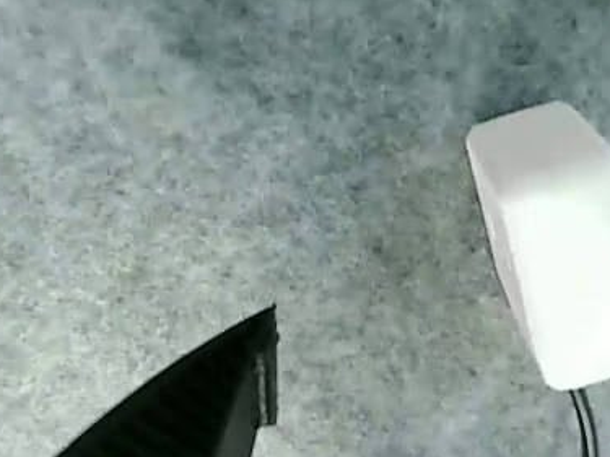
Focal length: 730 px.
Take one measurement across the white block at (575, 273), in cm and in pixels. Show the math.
Real size ≈ 4.9 cm
Edges: (534, 108), (602, 381)
Size in pixels = √((602 − 534)² + (381 − 108)²) = 281 px
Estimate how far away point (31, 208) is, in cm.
14.5
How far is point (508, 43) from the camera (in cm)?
13.1
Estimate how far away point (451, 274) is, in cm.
15.5
